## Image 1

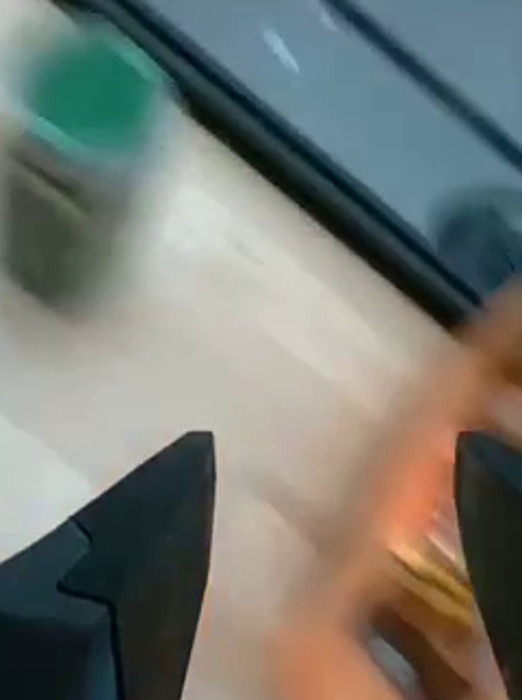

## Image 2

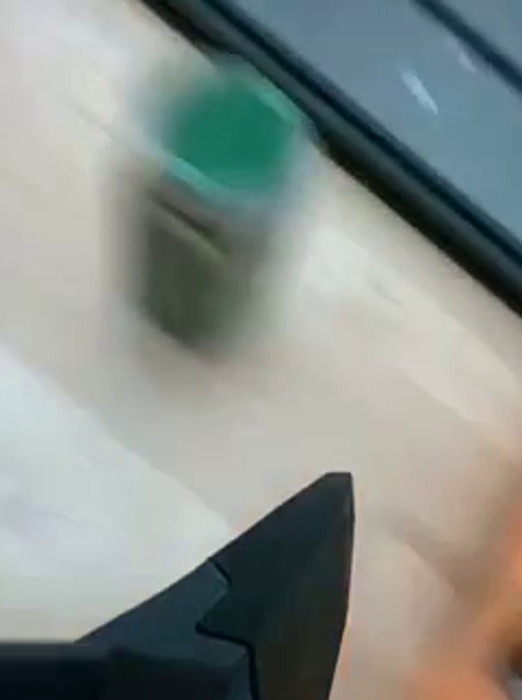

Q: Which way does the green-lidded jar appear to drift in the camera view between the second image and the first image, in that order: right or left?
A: Left.
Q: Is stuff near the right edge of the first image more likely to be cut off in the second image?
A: Yes.
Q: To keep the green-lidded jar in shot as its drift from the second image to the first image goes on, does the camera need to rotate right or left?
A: Left.
